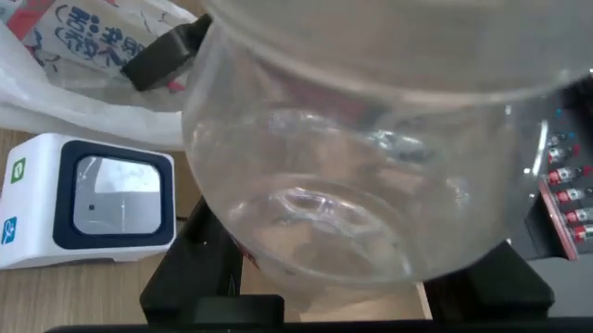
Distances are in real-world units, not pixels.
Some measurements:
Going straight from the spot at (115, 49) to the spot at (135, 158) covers 17.1 cm.
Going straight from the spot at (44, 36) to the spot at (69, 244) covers 21.7 cm.
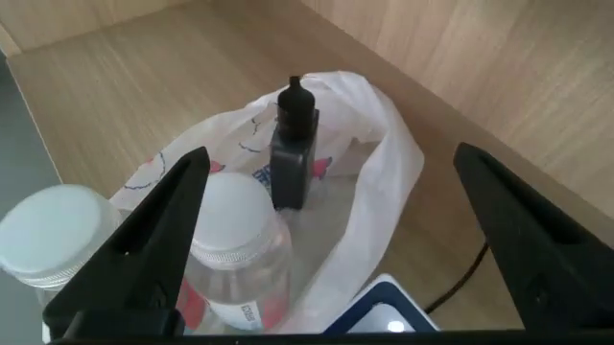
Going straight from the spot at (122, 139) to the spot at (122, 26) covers 26.3 cm.
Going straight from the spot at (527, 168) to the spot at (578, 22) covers 17.4 cm.
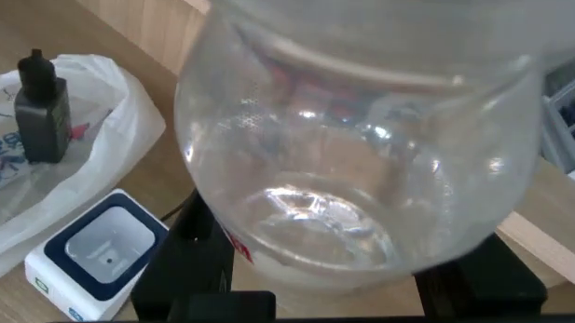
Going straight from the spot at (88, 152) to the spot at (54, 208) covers 14.3 cm.
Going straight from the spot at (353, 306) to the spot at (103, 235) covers 35.3 cm.
